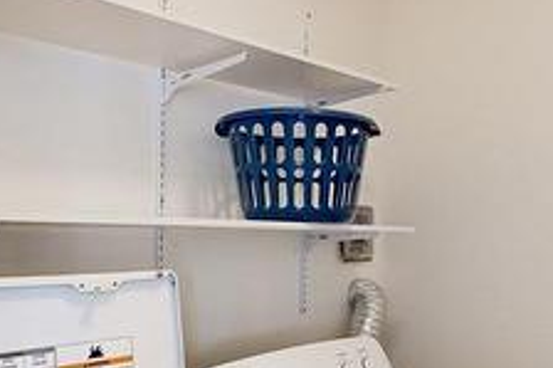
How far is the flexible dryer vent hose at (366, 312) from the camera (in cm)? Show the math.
Endpoints: (365, 278), (365, 336)
Real span ≈ 22.0 cm
Apparent span = 336 − 278 = 58 px
Focal length ≈ 620 px
Depth = focal length × real span / apparent span = 620 × 22.0 / 58 = 235.2 cm
